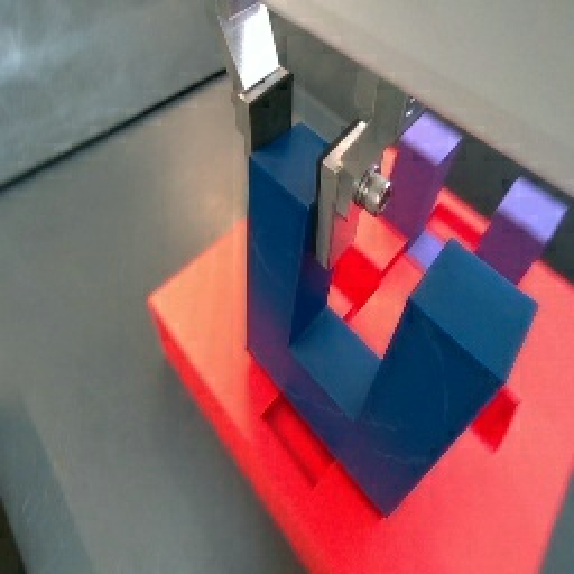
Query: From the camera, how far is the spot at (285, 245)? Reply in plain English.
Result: Relative to the camera, the spot at (285, 245) sits at a depth of 13.9 cm.
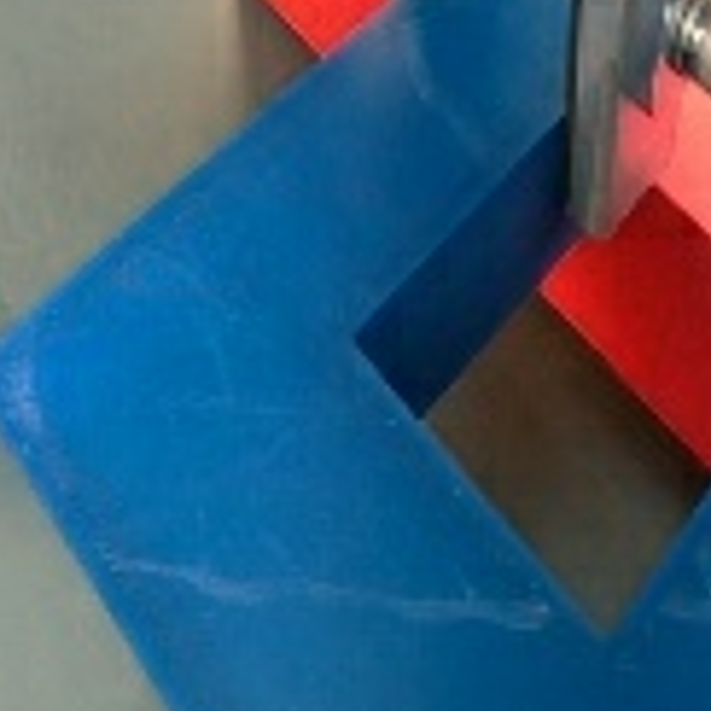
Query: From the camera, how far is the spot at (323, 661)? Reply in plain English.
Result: Relative to the camera, the spot at (323, 661) sits at a depth of 10.4 cm.
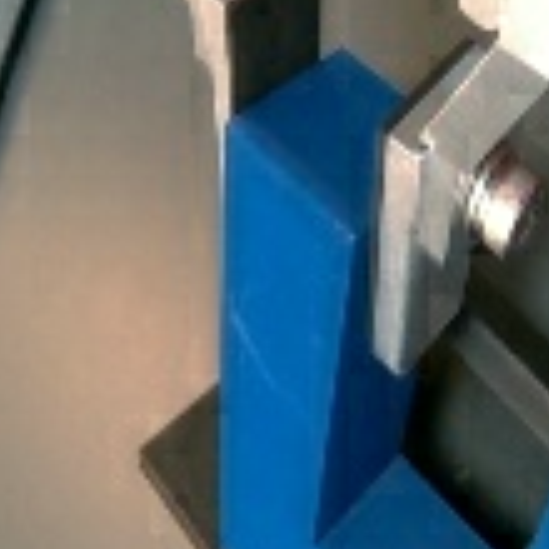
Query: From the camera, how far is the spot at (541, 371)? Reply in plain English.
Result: Relative to the camera, the spot at (541, 371) sits at a depth of 15.9 cm.
